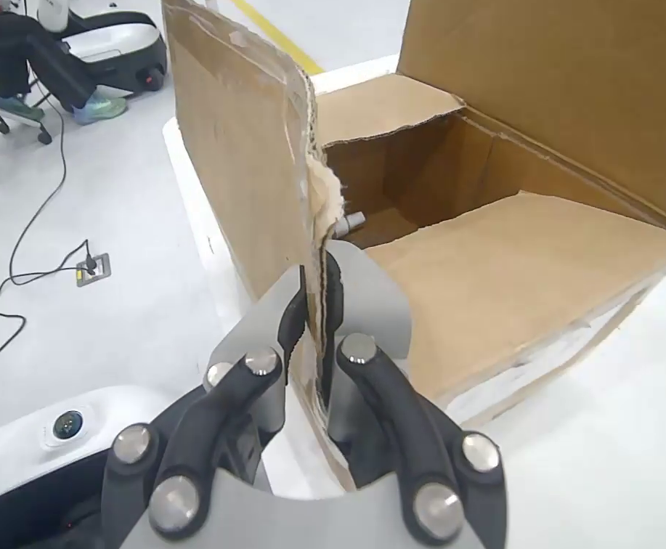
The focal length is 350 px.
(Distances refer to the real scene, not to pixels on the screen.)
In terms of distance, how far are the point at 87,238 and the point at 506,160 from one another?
1450 mm

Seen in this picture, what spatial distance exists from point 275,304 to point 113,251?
4.482 ft

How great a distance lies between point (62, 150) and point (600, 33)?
2099 millimetres

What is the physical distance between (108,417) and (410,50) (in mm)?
703

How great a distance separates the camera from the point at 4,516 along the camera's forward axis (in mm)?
485

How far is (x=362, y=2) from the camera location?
258.5 centimetres

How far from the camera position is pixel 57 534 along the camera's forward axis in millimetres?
533

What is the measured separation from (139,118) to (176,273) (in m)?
1.109

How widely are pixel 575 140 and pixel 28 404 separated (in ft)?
4.280

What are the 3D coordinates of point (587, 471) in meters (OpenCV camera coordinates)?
(0.216, 0.168, 0.293)

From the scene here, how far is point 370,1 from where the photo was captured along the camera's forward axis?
259.3 cm

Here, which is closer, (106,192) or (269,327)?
(269,327)

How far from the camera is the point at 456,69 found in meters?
0.310

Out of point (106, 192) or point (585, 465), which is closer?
point (585, 465)

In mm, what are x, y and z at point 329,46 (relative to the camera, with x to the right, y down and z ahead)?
(-32, -1444, 2144)

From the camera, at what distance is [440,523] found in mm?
57

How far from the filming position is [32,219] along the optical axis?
1.319m

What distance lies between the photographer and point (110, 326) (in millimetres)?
1045

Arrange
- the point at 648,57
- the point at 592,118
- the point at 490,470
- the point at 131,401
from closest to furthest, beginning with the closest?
the point at 490,470
the point at 648,57
the point at 592,118
the point at 131,401

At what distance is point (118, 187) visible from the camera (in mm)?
1418

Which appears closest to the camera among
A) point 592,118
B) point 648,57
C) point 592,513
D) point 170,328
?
point 648,57

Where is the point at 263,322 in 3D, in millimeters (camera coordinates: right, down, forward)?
(-21, 14, 101)

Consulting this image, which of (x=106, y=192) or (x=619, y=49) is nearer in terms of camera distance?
(x=619, y=49)
